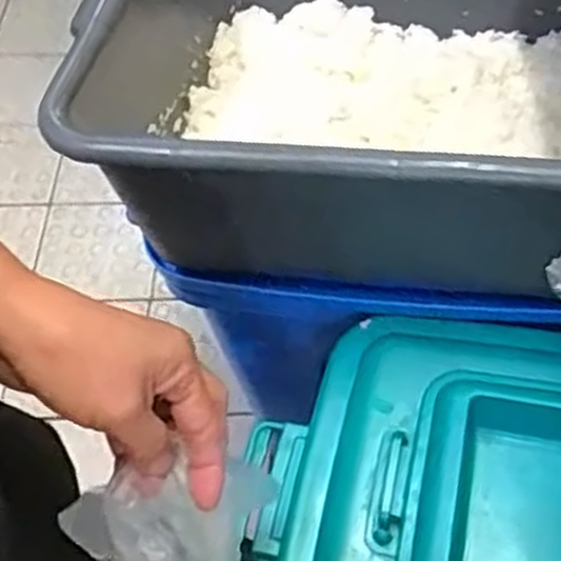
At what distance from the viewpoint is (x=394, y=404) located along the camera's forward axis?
623 mm

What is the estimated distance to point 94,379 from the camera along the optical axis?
37.4 cm

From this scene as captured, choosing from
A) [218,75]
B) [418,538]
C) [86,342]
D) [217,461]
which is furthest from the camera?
[218,75]

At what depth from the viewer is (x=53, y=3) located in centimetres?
208.4

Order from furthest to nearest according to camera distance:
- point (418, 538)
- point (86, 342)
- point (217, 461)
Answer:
point (418, 538) → point (217, 461) → point (86, 342)

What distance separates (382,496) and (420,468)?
0.038 meters

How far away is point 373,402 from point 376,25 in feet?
1.280

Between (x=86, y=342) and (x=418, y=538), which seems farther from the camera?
(x=418, y=538)

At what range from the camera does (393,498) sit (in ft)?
1.866

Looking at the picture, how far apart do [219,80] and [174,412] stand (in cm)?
46.0

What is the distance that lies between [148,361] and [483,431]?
31.5 cm

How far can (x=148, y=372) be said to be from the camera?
0.383 metres

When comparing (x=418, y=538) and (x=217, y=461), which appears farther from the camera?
(x=418, y=538)

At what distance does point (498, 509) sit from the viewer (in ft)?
1.917

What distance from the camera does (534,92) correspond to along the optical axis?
73.3 cm

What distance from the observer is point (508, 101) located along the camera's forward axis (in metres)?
0.722

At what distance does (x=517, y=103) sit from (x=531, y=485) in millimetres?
334

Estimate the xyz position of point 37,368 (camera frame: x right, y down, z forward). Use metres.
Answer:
(-0.104, 0.037, 0.370)

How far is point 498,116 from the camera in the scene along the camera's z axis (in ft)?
2.368

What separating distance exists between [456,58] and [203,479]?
492 millimetres

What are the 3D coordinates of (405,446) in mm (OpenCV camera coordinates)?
(88, 115, 581)

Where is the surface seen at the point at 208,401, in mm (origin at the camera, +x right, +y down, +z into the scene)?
(-34, 59, 416)
